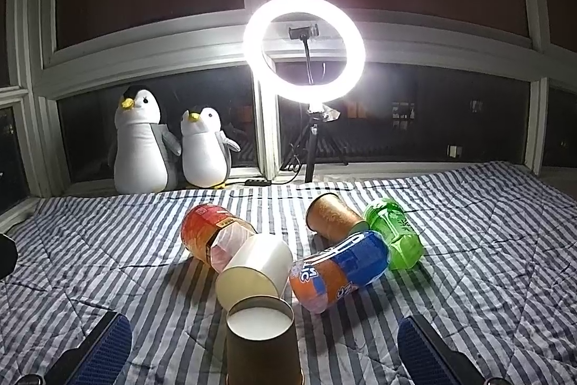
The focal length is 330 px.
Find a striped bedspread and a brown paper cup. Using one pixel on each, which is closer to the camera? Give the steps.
Striped bedspread: at (527, 283), depth ≈ 35.2 cm
Brown paper cup: at (262, 357), depth ≈ 23.2 cm
Compare the depths: 23.2 < 35.2
Closer: brown paper cup
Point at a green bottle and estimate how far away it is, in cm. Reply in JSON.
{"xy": [386, 218], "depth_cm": 46.0}
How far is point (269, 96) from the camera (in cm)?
80.9
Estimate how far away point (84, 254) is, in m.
0.537
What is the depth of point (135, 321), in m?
0.371
